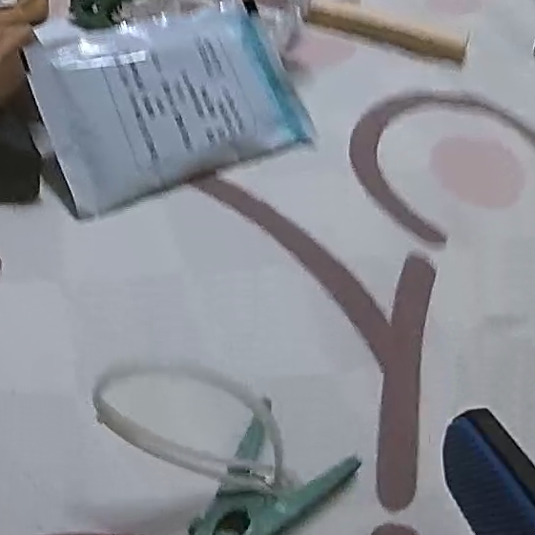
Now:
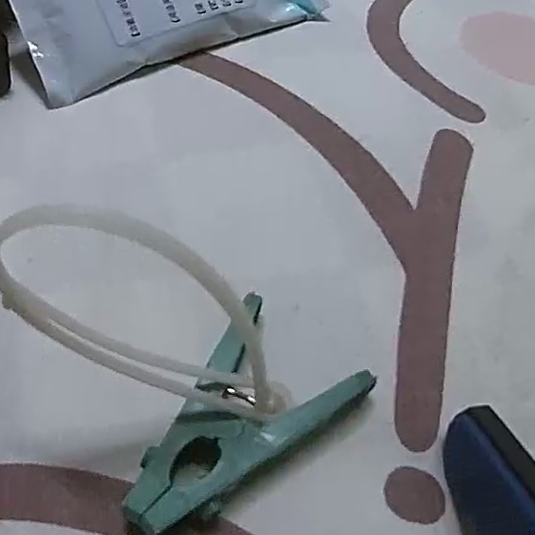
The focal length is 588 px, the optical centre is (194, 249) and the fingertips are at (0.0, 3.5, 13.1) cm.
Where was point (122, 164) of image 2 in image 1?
[149, 280]
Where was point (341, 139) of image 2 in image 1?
[328, 261]
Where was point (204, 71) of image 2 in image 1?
[212, 193]
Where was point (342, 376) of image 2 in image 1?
[336, 461]
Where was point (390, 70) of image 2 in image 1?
[368, 194]
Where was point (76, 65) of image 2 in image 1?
[103, 184]
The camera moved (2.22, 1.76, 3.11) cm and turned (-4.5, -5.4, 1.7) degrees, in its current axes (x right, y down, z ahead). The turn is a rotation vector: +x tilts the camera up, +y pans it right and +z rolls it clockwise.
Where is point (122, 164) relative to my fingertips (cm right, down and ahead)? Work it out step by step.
Match in image 1: (149, 280)
Lens distortion: small
Without the rotation = (149, 280) rotated by (4.5, 5.4, -1.7) degrees = (205, 234)
Parallax in x = 205 − 122 = 83 px
Pixels from centre = 205 − 194 = 11 px
Depth = (focal length × move right − pixels from centre × move ahead) / parallax = (588 × 2.22 − 11 × 3.11) / 83 = (1305.36 − 34.21) / 83 = 1271.15 / 83 = 15.3 cm
Right of the camera = (x − centre x) × depth / focal length = (122 − 194) × 15.3 / 588 = -1.9 cm
Down from the camera = (y − centre y) × depth / focal length = (164 − 249) × 15.3 / 588 = -2.2 cm
From the fingertips = (right, down, depth) − fingertips = (-1.9, -2.2, 15.3) − (0.0, 3.5, 13.1) = (-1.9, -5.7, 2.2) cm
Would the fingertips close on that exact spot? no
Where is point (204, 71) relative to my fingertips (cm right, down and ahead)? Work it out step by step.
Match in image 1: (212, 193)
Lens distortion: too large to triangulate
Estimated depth ≈ 17.4 cm
Right of the camera ≈ 0.3 cm
Down from the camera ≈ -5.5 cm
From the fingertips = (right, down, depth) − fingertips = (0.3, -5.5, 17.4) − (0.0, 3.5, 13.1) = (0.3, -9.0, 4.3) cm
Would the fingertips close on that exact spot? no
